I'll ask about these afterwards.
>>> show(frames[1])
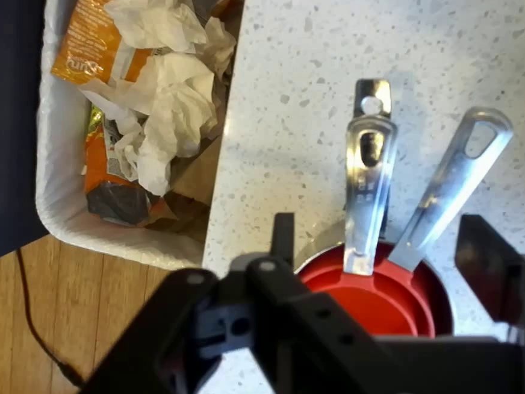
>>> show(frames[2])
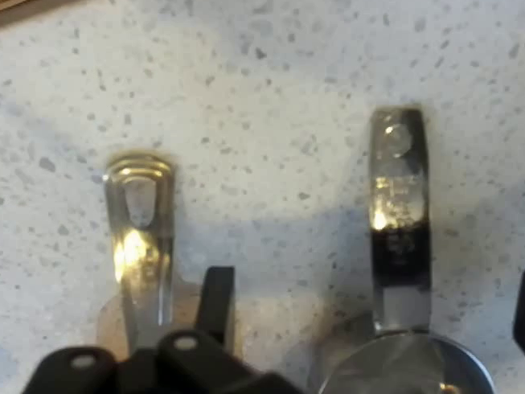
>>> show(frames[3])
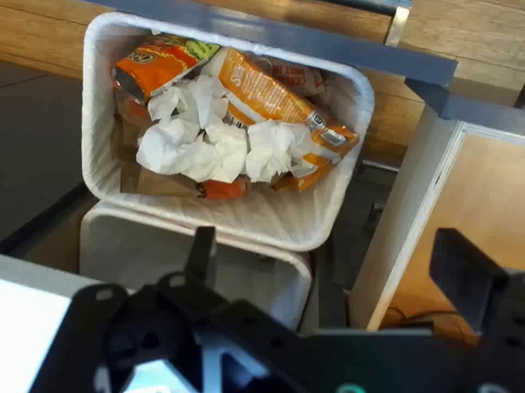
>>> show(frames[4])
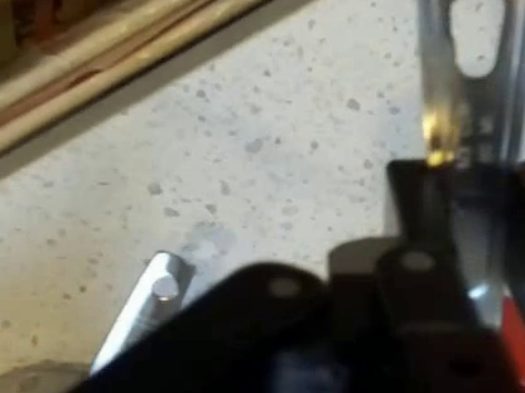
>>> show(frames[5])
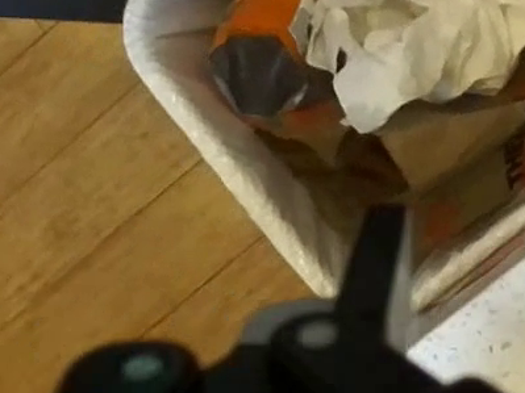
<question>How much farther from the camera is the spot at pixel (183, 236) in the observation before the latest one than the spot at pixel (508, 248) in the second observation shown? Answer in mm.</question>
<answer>128 mm</answer>
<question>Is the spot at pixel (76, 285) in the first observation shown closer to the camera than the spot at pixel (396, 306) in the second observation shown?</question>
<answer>no</answer>
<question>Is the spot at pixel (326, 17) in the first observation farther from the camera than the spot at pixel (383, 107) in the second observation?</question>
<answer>yes</answer>
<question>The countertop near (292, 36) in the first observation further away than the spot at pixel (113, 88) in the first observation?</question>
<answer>no</answer>
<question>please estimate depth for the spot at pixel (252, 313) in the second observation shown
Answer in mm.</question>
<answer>208 mm</answer>
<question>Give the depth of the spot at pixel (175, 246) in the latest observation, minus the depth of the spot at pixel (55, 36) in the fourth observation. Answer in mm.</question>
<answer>878 mm</answer>
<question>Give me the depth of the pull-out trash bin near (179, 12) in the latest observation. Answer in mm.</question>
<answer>658 mm</answer>
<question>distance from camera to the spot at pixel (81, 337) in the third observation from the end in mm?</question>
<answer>89 mm</answer>
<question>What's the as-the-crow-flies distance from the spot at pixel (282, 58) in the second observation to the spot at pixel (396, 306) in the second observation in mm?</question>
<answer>83 mm</answer>
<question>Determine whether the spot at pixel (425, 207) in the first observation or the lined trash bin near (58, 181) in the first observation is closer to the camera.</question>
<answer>the spot at pixel (425, 207) in the first observation</answer>
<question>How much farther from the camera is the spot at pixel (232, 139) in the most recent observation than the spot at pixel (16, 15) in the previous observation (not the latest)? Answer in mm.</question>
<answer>100 mm</answer>
